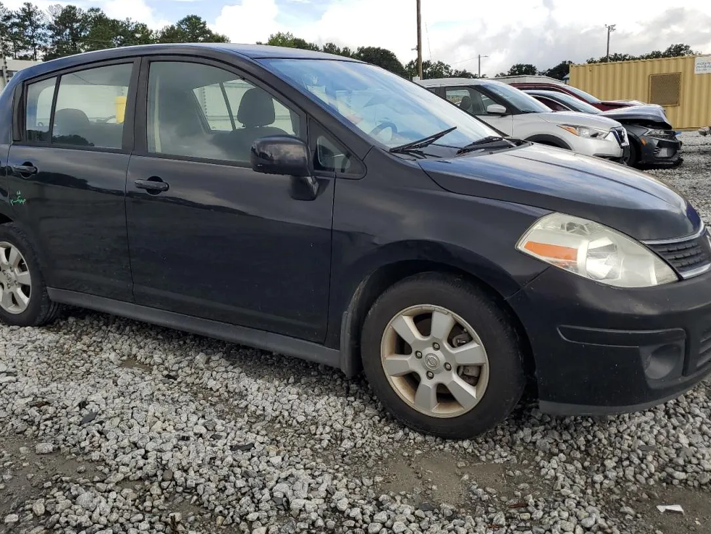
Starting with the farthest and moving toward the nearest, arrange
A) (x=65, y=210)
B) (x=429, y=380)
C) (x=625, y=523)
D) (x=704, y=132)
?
(x=704, y=132) > (x=65, y=210) > (x=429, y=380) > (x=625, y=523)

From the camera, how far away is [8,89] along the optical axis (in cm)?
445

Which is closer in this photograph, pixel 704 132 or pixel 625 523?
pixel 625 523

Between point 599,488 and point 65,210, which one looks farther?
point 65,210

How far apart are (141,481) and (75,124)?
229 cm

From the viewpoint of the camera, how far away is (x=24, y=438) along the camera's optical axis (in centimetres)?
312

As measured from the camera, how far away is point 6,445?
3059 millimetres

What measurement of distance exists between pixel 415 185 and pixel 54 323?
9.52 ft

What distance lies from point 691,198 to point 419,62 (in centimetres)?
2439

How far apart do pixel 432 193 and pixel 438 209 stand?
81 mm

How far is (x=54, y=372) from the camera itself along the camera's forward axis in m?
3.84

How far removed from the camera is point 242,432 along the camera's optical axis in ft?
10.3

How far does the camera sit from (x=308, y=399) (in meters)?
3.44

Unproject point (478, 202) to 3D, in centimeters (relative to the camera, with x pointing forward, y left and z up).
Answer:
(281, -50, 26)

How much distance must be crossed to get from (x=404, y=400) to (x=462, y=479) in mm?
420

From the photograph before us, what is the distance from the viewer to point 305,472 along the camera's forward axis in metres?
2.81

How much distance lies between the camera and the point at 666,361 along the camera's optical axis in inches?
107

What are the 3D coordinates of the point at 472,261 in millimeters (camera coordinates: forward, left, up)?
(2757, -469, 23)

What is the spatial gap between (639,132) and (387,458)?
33.8ft

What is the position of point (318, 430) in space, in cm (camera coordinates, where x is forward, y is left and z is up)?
(316, 17, -75)

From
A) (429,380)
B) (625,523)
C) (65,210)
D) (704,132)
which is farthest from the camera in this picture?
(704,132)

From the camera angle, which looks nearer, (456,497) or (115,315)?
(456,497)

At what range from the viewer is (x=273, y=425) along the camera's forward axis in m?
3.22
